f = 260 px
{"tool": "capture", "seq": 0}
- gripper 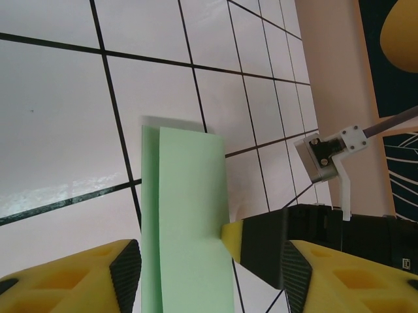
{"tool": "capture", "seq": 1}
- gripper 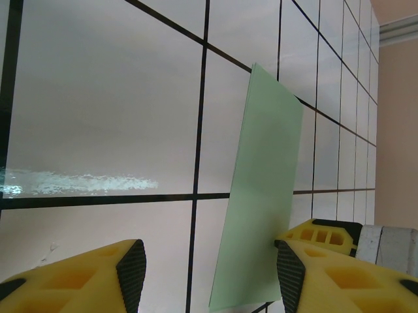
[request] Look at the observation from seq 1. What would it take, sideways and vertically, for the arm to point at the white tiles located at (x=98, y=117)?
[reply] Just 52mm to the left and 37mm up.
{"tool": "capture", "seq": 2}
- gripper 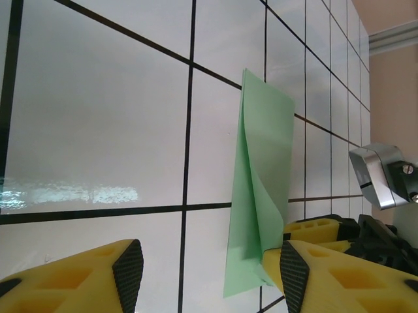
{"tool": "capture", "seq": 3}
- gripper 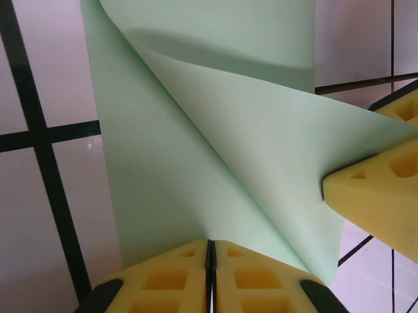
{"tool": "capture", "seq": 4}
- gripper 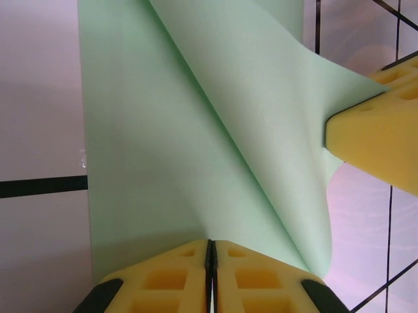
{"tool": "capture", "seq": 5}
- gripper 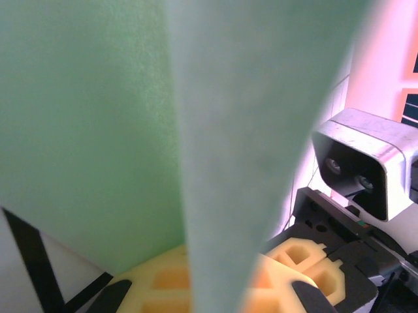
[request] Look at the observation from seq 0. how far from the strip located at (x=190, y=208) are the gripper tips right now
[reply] approx 137mm
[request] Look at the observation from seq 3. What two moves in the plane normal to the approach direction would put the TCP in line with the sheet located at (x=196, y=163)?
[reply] The offset is 5mm to the left and 32mm up.
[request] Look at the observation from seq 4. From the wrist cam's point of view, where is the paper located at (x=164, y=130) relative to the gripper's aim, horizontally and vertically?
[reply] Move 16mm to the left and 43mm up to align with the paper located at (x=164, y=130).
